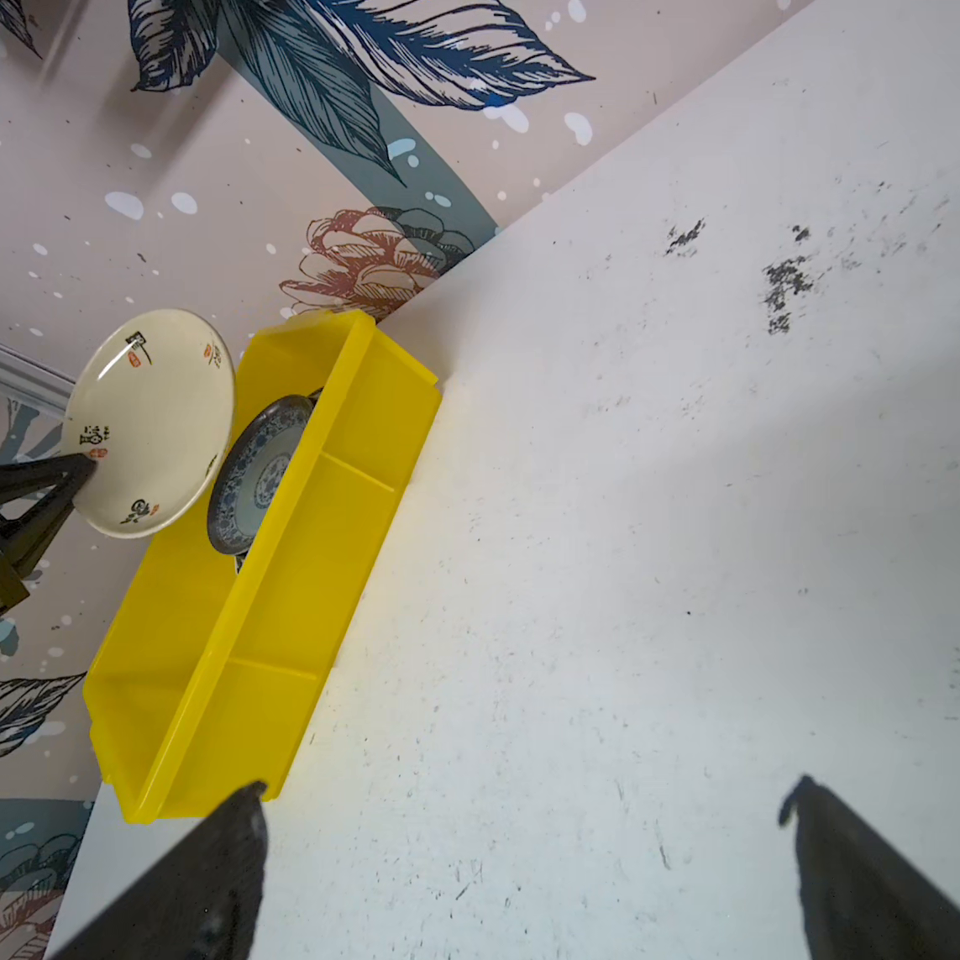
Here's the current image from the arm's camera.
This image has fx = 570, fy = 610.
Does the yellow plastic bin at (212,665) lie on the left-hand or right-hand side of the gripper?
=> Left, as far as I can tell.
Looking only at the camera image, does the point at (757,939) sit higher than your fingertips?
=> No.
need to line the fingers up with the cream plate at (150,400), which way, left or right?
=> Left, as far as I can tell.
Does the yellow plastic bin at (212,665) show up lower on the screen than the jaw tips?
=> No.
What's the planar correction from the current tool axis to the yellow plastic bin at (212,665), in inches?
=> You'd move 9 in left and 7 in down.
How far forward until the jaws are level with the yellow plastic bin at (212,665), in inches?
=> Roughly 9 in ahead of the tips.
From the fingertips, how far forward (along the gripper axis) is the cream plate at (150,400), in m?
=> Estimated 0.34 m.
